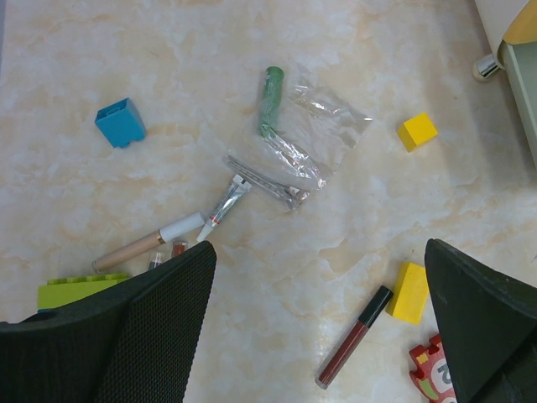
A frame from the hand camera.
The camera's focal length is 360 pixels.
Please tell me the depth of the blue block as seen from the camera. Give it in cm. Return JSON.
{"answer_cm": 32.7}

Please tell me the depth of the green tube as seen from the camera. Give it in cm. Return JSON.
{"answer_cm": 35.1}

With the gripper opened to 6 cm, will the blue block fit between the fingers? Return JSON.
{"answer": true}

